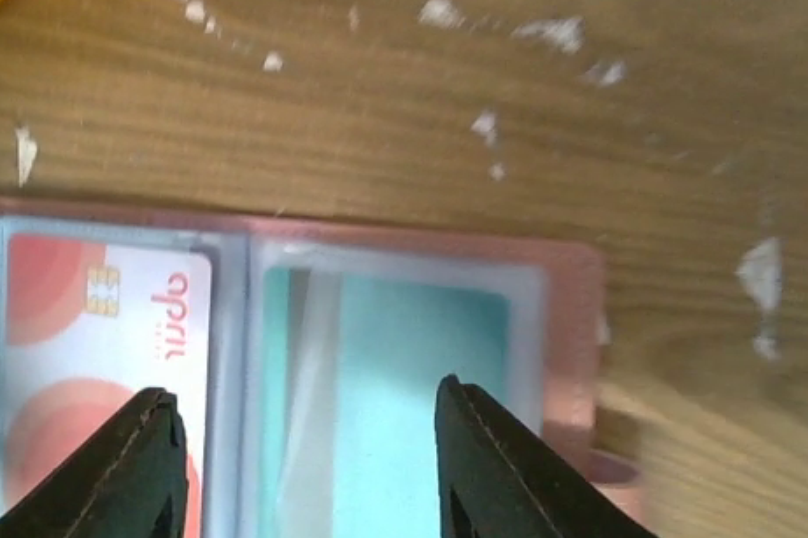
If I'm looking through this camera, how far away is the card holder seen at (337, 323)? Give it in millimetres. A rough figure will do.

143

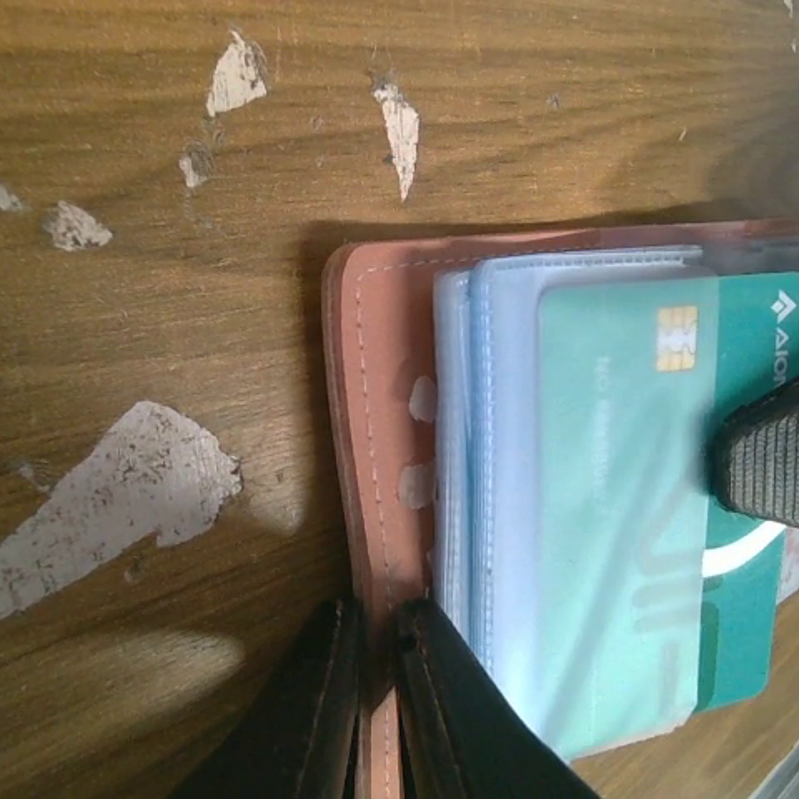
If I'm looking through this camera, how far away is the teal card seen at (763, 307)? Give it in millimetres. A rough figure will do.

119

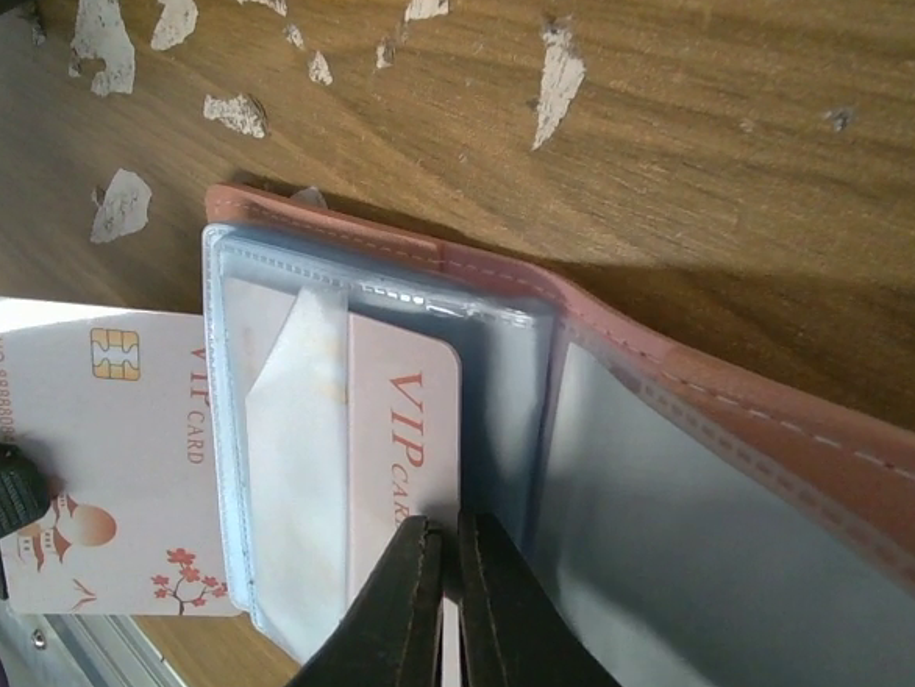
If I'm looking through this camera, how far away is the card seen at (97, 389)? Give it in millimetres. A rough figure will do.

123

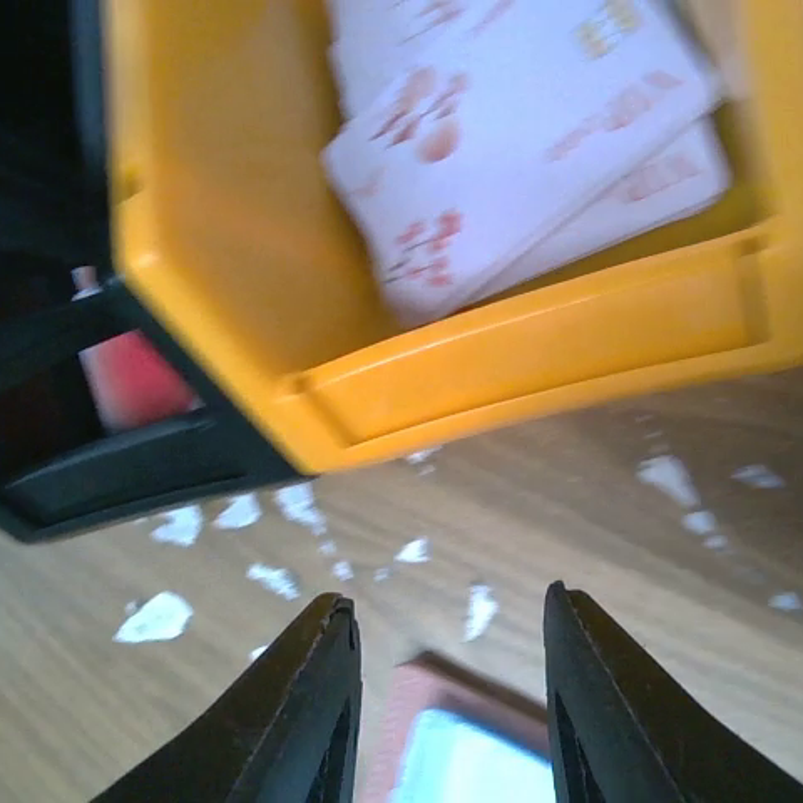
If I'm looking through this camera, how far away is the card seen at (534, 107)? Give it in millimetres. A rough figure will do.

150

